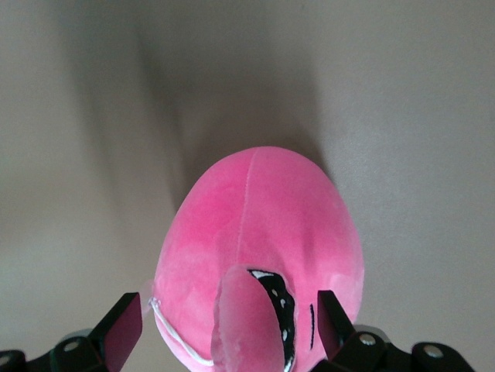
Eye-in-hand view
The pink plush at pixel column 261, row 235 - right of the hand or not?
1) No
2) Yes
2
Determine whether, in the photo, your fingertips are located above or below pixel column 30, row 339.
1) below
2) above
2
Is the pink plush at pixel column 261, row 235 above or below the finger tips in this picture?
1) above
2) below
1
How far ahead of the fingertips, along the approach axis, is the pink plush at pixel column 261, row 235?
1.1 cm
